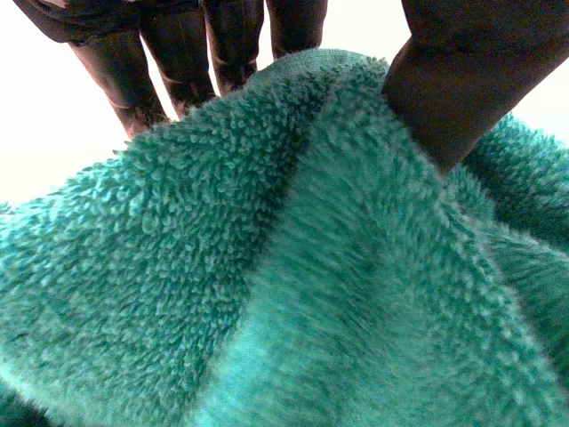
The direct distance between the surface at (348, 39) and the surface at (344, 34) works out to 1.0 centimeters.
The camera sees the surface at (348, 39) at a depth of 56.2 centimeters.
